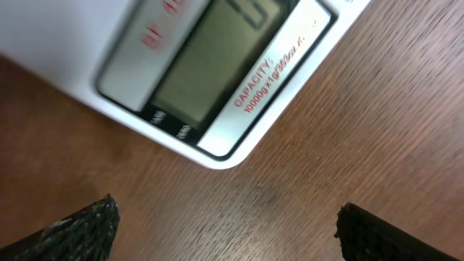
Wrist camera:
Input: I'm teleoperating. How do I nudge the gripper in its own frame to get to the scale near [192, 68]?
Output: Left: 0.013 metres, then up: 0.056 metres, then forward: 0.010 metres.
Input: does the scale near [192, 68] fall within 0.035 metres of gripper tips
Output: No.
